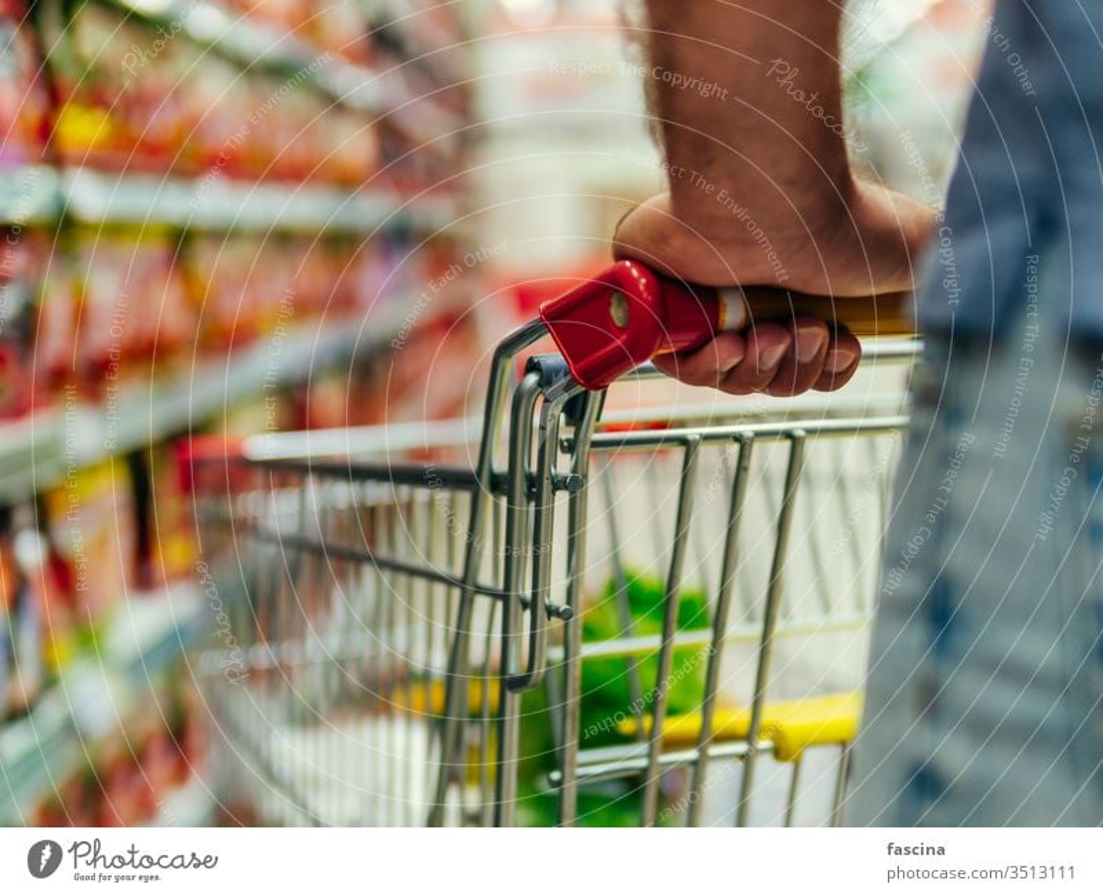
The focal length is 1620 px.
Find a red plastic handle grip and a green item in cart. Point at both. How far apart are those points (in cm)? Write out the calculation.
Red plastic handle grip: pixel (687, 319), depth ~ 88.4 cm
Green item in cart: pixel (612, 698), depth ~ 133.3 cm
Difference across the image ~ 27.7 cm
Depth difference = 133.3 - 88.4 = 44.9 cm
Distance = sqrt(difference across the image**2 + depth difference**2) = sqrt(27.7**2 + 44.9**2) = 52.8 cm
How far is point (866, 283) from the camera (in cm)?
92.7
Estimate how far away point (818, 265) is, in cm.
90.5
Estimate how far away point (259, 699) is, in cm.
158.9
